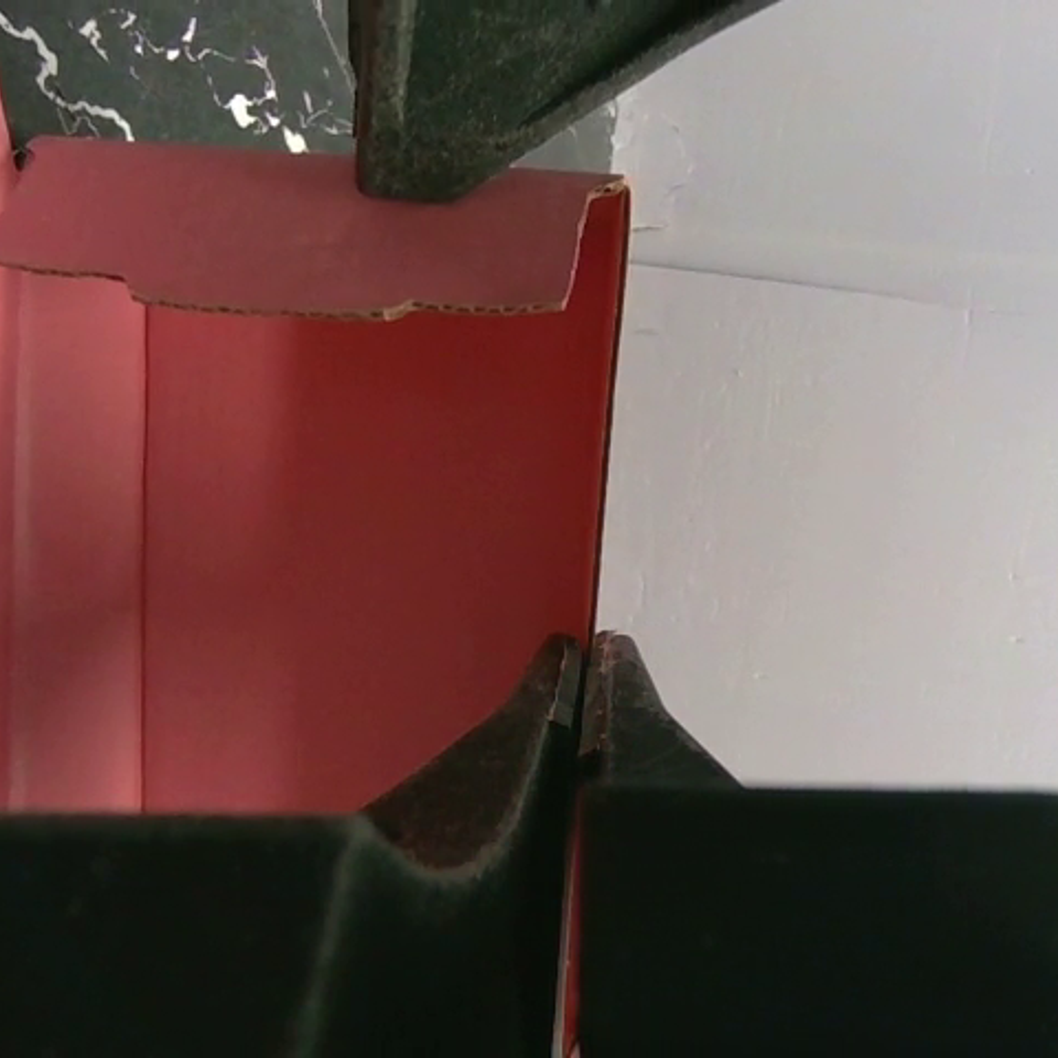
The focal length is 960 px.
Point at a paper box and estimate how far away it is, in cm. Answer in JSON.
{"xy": [311, 430], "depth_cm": 15.4}
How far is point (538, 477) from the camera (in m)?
0.149
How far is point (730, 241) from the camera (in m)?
0.614
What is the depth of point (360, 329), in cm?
15.1
